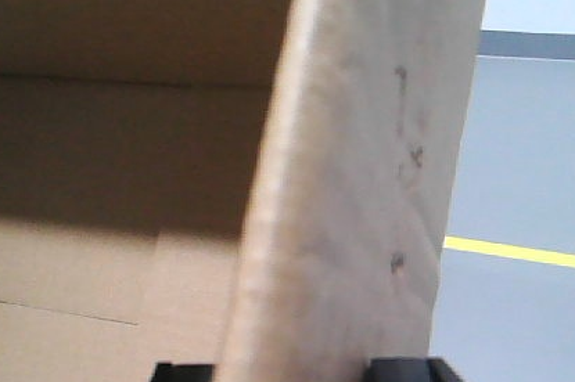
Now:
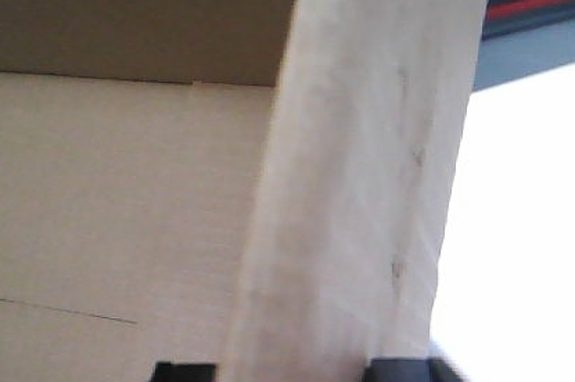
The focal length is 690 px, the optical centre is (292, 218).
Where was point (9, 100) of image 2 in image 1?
[10, 102]
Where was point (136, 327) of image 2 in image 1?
[136, 328]
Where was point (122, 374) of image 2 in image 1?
[122, 375]
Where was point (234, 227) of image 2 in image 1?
[235, 228]
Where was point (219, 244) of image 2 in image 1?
[219, 245]
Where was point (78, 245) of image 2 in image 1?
[78, 247]
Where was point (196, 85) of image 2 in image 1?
[196, 87]
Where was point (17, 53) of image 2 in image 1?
[18, 55]
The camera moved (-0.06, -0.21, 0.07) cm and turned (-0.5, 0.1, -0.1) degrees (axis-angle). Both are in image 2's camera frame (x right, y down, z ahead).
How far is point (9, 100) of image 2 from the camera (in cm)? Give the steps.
Match in image 1: (10, 102)
Lens distortion: small
Without the rotation = (10, 102) rotated by (0.5, -0.1, 0.1) degrees = (8, 95)
Shift in y = 95 − 100 = -5 px, too small to triangulate
Depth ≈ 39.2 cm
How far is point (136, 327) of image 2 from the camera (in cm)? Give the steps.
Match in image 1: (136, 328)
Lens distortion: small
Without the rotation = (136, 328) rotated by (0.5, -0.1, 0.1) degrees = (135, 322)
Shift in y = 322 − 327 = -5 px, too small to triangulate
Depth ≈ 33.9 cm
